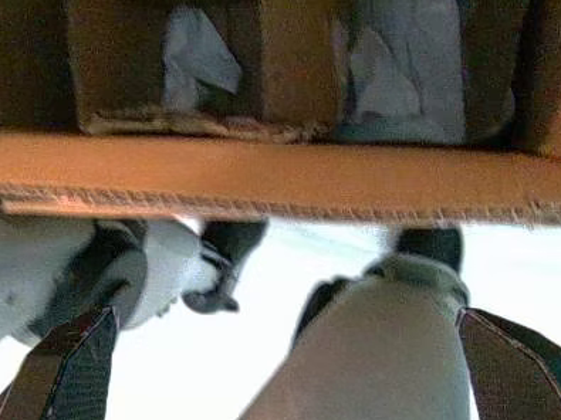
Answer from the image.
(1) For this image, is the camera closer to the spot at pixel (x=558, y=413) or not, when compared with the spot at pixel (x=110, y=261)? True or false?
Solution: True.
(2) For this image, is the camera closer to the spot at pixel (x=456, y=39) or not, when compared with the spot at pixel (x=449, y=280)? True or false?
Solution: False.
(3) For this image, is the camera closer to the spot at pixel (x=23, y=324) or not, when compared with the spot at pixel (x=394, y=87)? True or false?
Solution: True.
